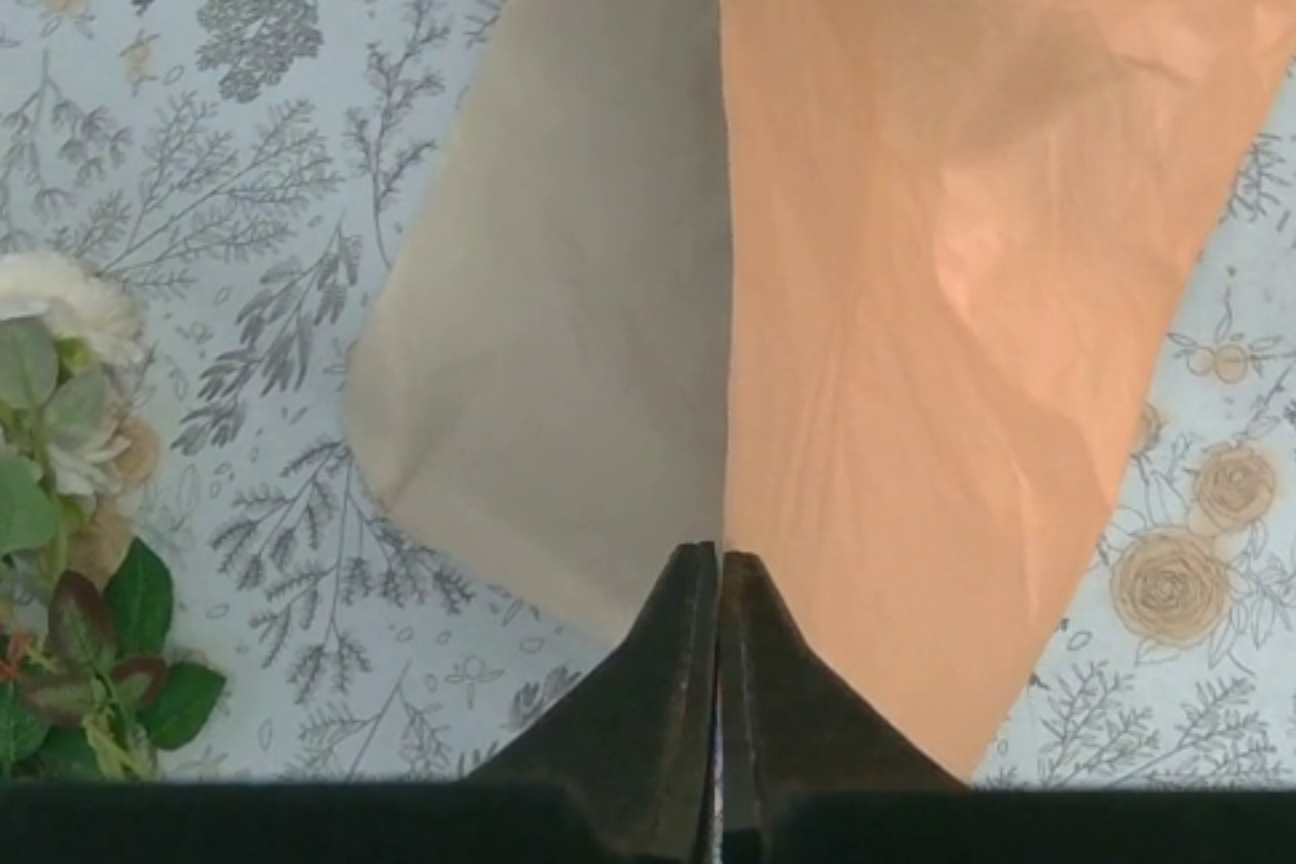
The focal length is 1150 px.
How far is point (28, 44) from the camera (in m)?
0.454
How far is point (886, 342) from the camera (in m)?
0.381
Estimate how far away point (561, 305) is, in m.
0.423
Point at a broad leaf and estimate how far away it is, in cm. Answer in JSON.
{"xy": [174, 721], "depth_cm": 42.0}
